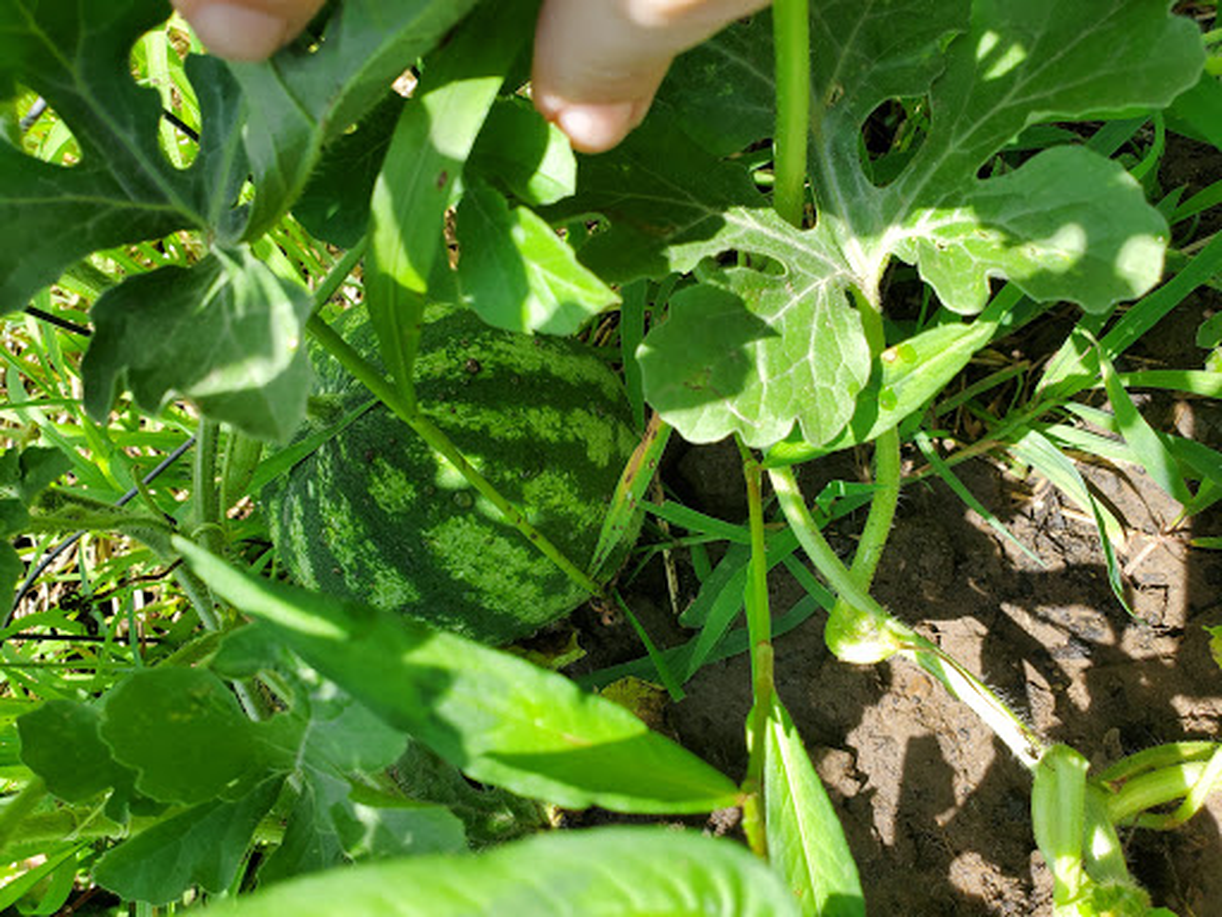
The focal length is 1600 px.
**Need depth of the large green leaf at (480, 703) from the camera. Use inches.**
Roughly 14.2 in from the viewpoint.

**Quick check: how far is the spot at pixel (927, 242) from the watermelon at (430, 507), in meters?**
Somewhere around 0.168 m.

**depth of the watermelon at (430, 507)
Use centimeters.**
I'd estimate 49.0 cm.

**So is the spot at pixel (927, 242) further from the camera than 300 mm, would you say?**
yes

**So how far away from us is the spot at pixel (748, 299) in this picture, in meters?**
It's about 0.428 m away.

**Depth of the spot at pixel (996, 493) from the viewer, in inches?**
Somewhere near 22.2 in.

